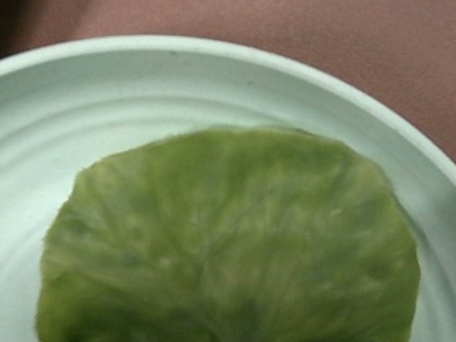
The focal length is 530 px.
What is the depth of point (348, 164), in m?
0.130
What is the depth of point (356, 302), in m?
0.134
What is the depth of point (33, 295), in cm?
14.6
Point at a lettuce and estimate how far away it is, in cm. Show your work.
Location: (227, 308)
Edges: (37, 306), (415, 306)
Size in the image = 415 - 37 = 378 px
Real size ~ 9.8 cm
Distance from the camera = focal length * real size / size in the image = 530 * 9.8 / 378 = 13.7 cm
